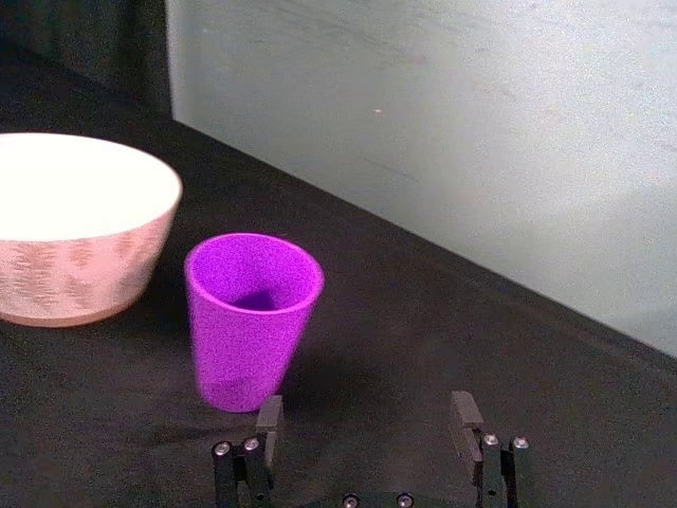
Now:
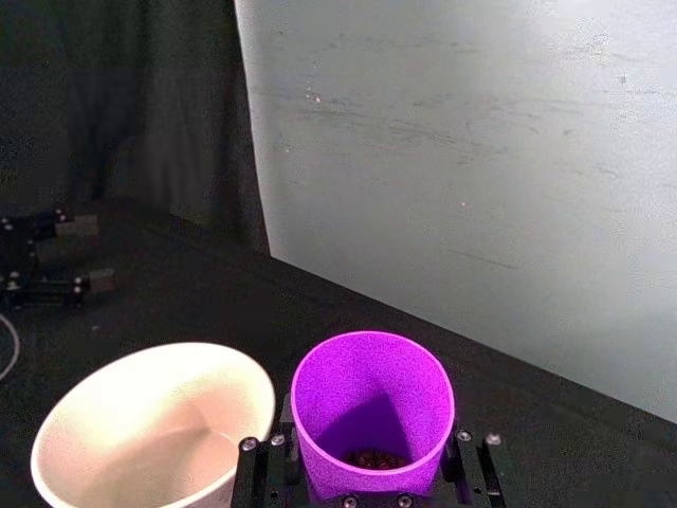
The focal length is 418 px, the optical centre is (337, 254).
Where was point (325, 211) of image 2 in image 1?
[238, 104]
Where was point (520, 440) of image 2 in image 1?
[401, 283]
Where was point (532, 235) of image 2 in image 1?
[434, 148]
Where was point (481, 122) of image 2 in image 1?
[406, 27]
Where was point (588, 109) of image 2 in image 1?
[501, 30]
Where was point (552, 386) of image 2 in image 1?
[433, 252]
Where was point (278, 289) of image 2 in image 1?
[183, 148]
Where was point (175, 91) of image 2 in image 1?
out of view
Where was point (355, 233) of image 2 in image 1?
[268, 131]
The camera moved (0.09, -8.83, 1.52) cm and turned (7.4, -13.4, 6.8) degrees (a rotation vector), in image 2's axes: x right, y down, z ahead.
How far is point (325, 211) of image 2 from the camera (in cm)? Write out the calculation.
Match in image 1: (238, 104)
Lens distortion: small
Corrected for the turn = (238, 104) rotated by (-7.4, 13.4, -6.8) degrees = (326, 172)
Parallax in y = 172 − 211 = -39 px
Pixels from centre = 172 − 254 = -82 px
Depth = (focal length × move down − pixels from centre × move ahead) ÷ parallax = (418 × (-8.83) − (-82) × 1.52) ÷ (-39) = (-3690.94 − (-124.64)) ÷ (-39) = -3566.3 ÷ (-39) = 91.4 cm
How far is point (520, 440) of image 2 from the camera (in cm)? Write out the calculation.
Match in image 1: (401, 283)
Lens distortion: small
Corrected for the turn = (401, 283) rotated by (-7.4, 13.4, -6.8) degrees = (515, 327)
Parallax in y = 327 − 440 = -113 px
Pixels from centre = 327 − 254 = 73 px
Depth = (focal length × move down − pixels from centre × move ahead) ÷ parallax = (418 × (-8.83) − 73 × 1.52) ÷ (-113) = (-3690.94 − 110.96) ÷ (-113) = -3801.9 ÷ (-113) = 33.6 cm
